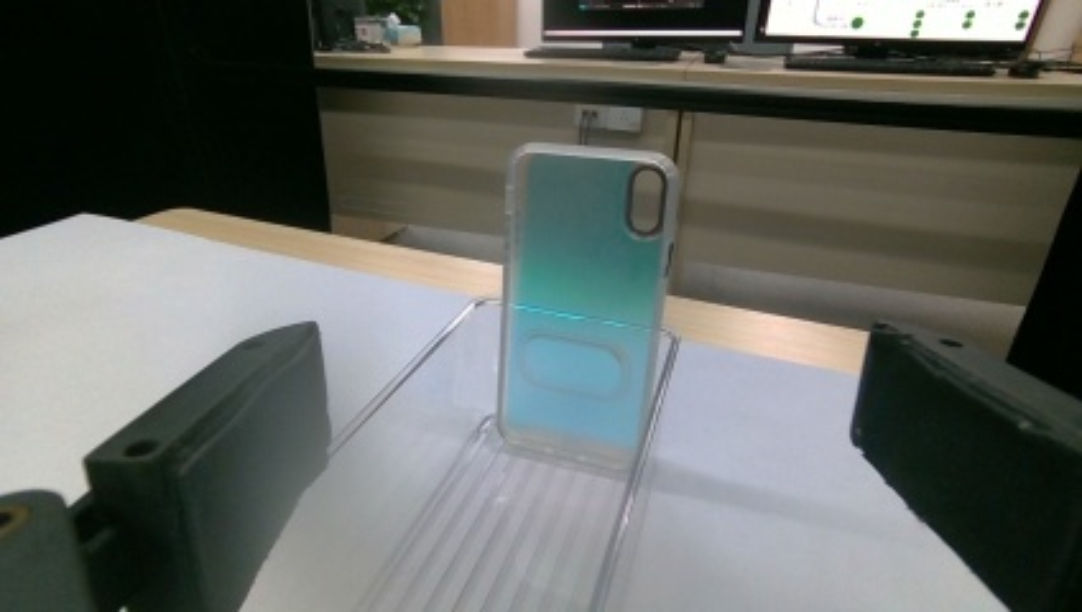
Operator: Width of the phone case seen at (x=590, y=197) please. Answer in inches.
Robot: ~2.8 inches
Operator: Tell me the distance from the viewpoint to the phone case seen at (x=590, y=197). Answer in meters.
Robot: ~0.234 meters
